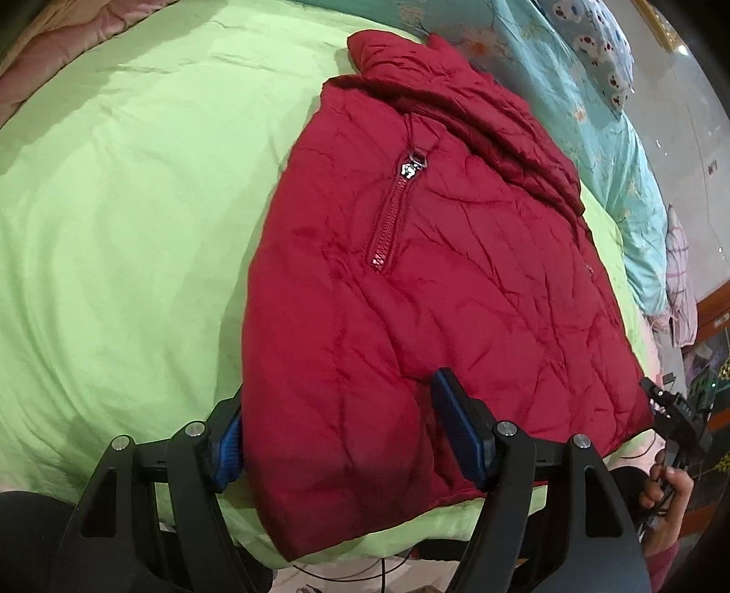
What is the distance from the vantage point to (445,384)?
0.101m

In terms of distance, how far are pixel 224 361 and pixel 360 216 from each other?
0.103m

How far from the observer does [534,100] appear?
0.404 m

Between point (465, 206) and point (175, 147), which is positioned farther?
point (465, 206)

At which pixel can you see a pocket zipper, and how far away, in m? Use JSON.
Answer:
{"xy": [392, 214], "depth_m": 0.163}

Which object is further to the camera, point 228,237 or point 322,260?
point 228,237

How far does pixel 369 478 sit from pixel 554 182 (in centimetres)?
41.6

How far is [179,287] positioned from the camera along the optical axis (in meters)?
0.125

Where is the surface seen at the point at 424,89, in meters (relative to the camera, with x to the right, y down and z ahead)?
(0.073, -0.212, 0.218)

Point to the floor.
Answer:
(347, 570)

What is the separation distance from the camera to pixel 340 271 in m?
0.122

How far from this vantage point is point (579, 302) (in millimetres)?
227

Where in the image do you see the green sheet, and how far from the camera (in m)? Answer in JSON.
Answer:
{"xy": [127, 219], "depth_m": 0.122}

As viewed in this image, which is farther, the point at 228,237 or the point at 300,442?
the point at 228,237

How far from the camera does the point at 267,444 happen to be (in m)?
0.077

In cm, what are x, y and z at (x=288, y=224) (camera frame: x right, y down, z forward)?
(-2.8, -3.3, 11.8)

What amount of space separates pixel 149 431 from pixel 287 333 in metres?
0.089

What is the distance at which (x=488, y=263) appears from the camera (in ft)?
0.608

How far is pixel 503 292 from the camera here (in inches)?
7.14

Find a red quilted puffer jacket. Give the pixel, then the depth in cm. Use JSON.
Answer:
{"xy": [424, 283], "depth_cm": 13.7}

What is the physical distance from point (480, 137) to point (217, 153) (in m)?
0.270
